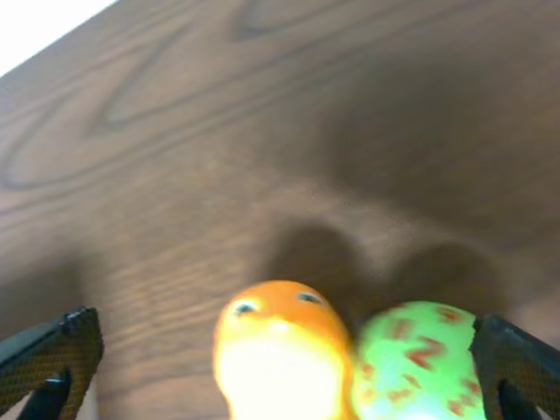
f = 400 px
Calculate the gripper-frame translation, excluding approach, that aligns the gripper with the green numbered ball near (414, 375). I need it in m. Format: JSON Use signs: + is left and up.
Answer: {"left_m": -0.045, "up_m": -0.042}
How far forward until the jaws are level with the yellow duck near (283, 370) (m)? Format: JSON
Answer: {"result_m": 0.041}
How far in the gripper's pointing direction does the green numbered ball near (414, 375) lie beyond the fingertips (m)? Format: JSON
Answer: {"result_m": 0.028}
